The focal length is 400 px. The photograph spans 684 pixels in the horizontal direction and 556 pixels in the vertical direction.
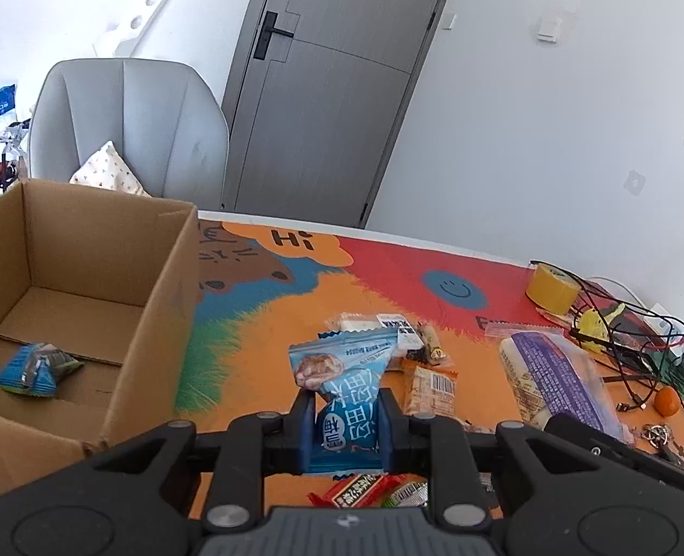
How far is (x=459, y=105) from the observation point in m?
1.479

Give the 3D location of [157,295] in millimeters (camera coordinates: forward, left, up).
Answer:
(175, 86, -7)

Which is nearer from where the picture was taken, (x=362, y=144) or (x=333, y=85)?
(x=333, y=85)

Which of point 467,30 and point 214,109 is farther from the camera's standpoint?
point 467,30

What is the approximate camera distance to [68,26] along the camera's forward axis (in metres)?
1.202

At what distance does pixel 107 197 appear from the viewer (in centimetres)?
24.9

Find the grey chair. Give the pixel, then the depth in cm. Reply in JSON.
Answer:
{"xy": [135, 124], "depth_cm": 75.5}

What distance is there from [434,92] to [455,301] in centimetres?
148.4

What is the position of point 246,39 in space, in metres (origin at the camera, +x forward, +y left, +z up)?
(1.514, 0.418, 1.052)

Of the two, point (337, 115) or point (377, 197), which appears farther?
point (377, 197)

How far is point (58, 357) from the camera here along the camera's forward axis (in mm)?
205

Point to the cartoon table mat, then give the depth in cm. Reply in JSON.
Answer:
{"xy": [460, 275], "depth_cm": 55.7}

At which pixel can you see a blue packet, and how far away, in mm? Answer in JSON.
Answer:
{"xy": [35, 370], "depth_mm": 183}

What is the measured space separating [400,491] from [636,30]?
119.1 centimetres

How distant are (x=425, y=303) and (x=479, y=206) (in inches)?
39.26

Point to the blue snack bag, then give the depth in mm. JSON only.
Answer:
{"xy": [338, 378], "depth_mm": 140}

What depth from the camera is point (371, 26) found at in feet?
5.314

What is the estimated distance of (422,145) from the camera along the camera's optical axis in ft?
5.667

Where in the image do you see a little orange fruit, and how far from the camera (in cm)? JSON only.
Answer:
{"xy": [668, 403], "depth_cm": 38.7}

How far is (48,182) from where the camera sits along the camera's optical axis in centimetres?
23.7

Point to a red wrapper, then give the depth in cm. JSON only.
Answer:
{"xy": [357, 489], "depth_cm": 20.8}

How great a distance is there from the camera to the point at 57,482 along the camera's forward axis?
56 mm

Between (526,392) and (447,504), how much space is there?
17.8cm
